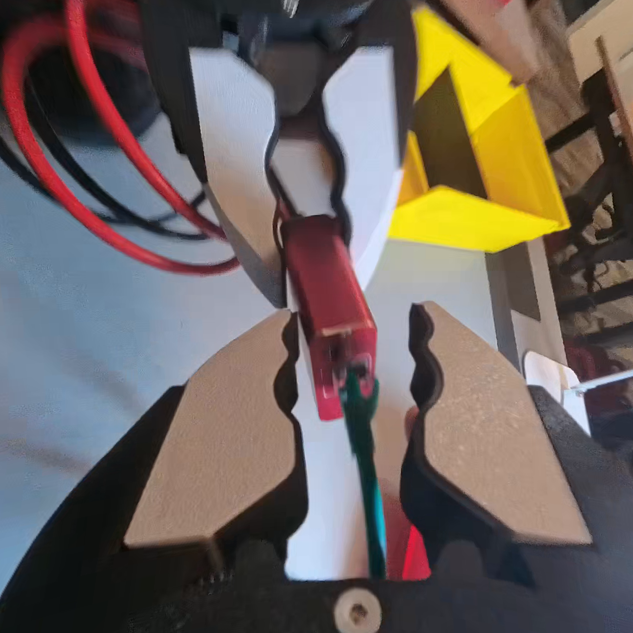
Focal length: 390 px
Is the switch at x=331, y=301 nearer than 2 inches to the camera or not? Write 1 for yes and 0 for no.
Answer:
0
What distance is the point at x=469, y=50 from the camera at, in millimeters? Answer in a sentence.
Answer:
The distance from the camera to the point at x=469, y=50 is 451 millimeters.
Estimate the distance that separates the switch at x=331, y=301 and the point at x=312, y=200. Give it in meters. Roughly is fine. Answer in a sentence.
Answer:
The actual distance between the switch at x=331, y=301 and the point at x=312, y=200 is close to 0.28 meters.
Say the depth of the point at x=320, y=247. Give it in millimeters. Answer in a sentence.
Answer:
Looking through the camera, the point at x=320, y=247 is about 149 millimeters away.
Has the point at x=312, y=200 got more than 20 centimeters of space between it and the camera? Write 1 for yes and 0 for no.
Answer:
1
